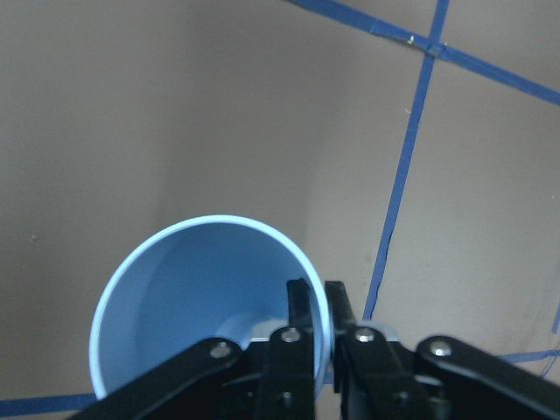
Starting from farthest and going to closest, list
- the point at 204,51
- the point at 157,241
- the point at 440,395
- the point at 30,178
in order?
the point at 204,51
the point at 30,178
the point at 157,241
the point at 440,395

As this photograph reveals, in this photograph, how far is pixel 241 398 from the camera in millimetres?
82

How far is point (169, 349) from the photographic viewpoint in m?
0.184

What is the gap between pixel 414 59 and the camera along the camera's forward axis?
0.266 meters

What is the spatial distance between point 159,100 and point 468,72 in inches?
8.38

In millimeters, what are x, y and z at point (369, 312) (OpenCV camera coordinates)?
(60, 76, 297)

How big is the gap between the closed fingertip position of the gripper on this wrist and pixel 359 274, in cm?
13.2

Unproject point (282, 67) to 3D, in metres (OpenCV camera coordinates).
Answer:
(-0.003, -0.079, 0.230)

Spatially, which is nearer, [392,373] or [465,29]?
[392,373]

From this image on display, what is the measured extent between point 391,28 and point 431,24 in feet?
0.107

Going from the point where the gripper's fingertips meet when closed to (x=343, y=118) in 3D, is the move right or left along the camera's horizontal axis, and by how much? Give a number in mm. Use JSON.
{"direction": "right", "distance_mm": 23}

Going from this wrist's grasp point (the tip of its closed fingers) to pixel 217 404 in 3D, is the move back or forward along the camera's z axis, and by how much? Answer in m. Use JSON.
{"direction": "back", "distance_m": 0.055}

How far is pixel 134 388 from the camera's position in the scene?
94 mm

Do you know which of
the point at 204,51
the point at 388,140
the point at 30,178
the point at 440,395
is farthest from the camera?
the point at 388,140

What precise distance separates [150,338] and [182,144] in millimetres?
98

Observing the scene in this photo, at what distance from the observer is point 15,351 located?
20.3cm

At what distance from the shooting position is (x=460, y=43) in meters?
0.280

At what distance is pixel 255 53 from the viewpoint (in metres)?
0.221

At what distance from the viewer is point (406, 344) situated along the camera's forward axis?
0.322 meters

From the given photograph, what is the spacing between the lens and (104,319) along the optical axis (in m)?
0.153

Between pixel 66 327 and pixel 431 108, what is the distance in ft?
0.851

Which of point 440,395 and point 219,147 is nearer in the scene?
point 440,395

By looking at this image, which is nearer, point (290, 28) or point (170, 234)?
point (170, 234)

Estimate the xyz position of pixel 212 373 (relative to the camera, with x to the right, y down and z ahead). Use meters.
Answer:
(-0.019, 0.041, 0.102)

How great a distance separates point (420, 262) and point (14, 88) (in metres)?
0.272

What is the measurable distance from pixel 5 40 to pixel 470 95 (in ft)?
0.916

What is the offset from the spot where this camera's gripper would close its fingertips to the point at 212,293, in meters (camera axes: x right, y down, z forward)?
(-0.047, 0.002, 0.037)
